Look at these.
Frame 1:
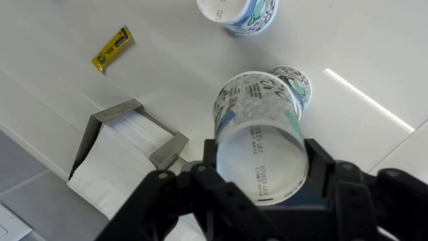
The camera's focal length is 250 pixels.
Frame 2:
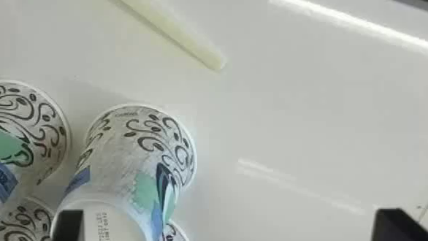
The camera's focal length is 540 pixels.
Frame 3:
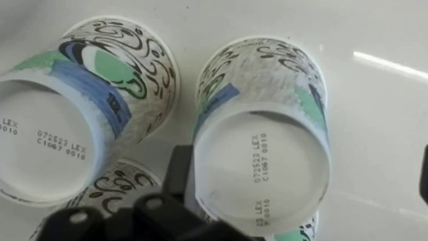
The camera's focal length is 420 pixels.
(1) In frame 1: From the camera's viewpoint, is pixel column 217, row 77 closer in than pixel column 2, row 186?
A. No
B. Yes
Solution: B. Yes
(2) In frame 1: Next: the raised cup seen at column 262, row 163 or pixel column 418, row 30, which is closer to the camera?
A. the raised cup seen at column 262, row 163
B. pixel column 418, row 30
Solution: A. the raised cup seen at column 262, row 163
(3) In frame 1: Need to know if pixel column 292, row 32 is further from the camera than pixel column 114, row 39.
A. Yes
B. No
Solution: B. No
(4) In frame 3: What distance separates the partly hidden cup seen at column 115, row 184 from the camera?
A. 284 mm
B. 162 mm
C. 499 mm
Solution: A. 284 mm
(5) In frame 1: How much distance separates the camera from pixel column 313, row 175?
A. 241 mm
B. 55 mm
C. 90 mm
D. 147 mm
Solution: D. 147 mm
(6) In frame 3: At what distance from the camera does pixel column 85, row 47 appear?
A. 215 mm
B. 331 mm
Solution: A. 215 mm
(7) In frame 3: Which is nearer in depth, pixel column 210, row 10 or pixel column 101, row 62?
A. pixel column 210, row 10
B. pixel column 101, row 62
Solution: B. pixel column 101, row 62
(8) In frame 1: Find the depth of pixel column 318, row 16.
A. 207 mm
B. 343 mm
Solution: B. 343 mm
